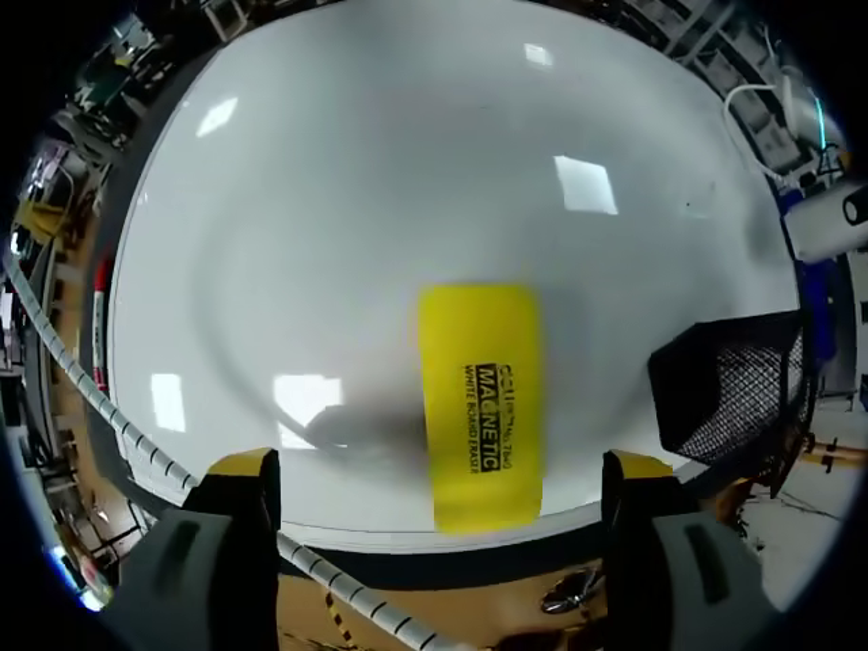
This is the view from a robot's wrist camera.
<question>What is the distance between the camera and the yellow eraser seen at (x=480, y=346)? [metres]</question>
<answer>~0.111 metres</answer>
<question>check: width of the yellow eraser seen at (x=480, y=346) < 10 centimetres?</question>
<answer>yes</answer>
